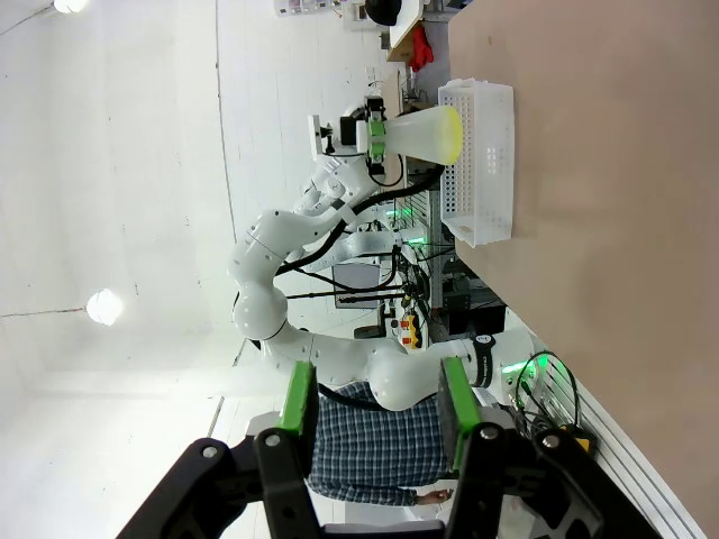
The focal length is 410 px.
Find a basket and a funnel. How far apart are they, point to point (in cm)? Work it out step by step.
Basket: pixel (478, 184), depth ≈ 65.2 cm
Funnel: pixel (428, 135), depth ≈ 66.3 cm
Offset across the image ≈ 11.9 cm
Depth offset = 66.3 − 65.2 = 1.1 cm
Distance = √(offset across the image² + depth offset²) = √(11.9² + 1.1²) = 12.0 cm
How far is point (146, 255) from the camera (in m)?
4.51
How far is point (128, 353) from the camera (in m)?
4.30
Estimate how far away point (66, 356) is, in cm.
412.7
